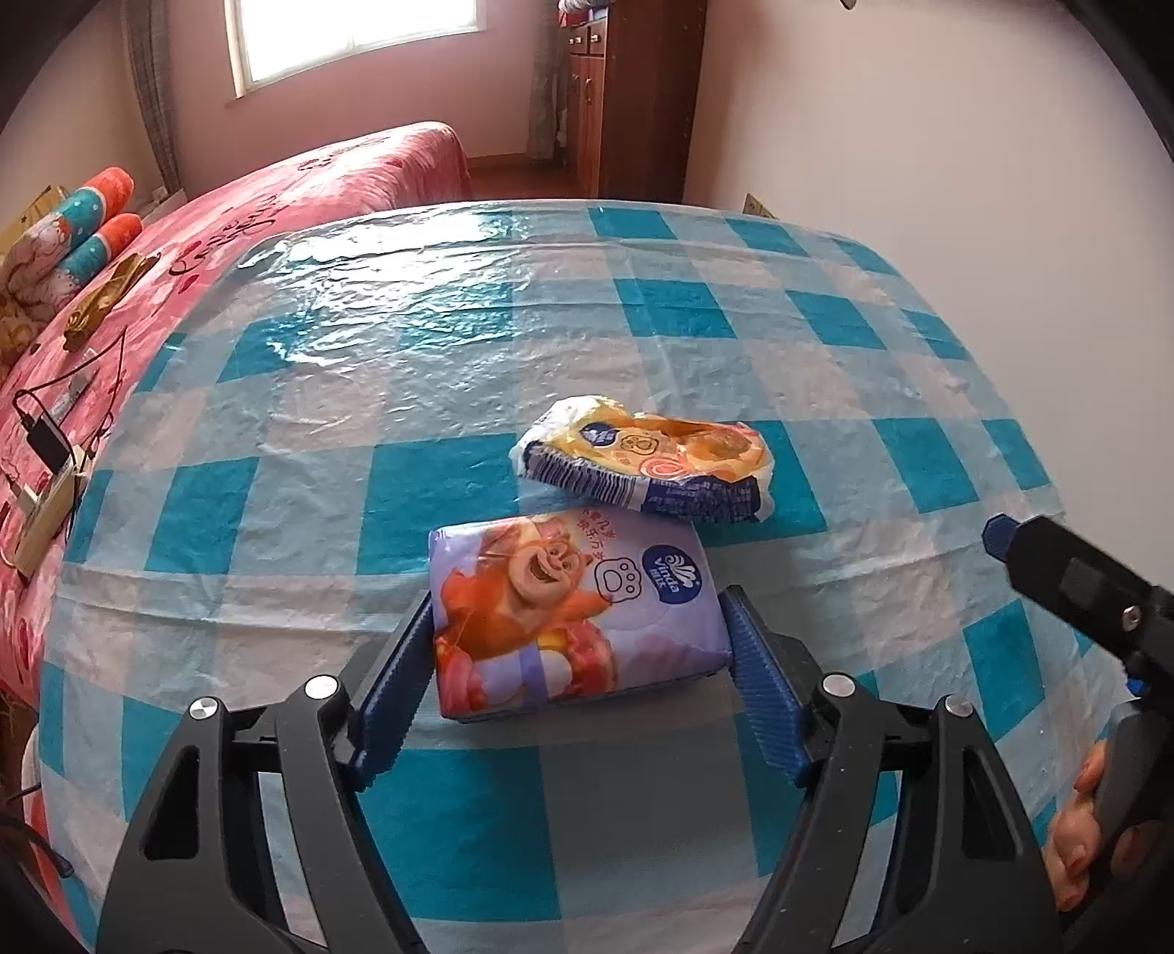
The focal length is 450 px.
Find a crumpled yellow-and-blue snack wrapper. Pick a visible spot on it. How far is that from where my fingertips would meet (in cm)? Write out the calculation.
Where the fingertips would meet: at (580, 597), depth ~ 13.1 cm
Crumpled yellow-and-blue snack wrapper: at (654, 463), depth ~ 12.6 cm
Ahead = object depth - fingertip depth = 12.6 - 13.1 = -0.5 cm
Right of the fingertips ~ 2.1 cm
Down from the fingertips ~ -3.9 cm
Straight-line distance = sqrt(ahead**2 + right**2 + down**2) = sqrt((-0.5)**2 + 2.1**2 + (-3.9)**2) = 4.5 cm
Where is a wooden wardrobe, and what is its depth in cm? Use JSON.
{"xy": [624, 96], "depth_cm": 102.6}
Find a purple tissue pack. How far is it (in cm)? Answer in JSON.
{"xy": [571, 610], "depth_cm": 10.6}
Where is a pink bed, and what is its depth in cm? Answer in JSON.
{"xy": [241, 221], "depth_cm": 62.6}
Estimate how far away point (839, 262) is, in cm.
29.6
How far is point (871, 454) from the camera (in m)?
0.177
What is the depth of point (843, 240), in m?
0.330
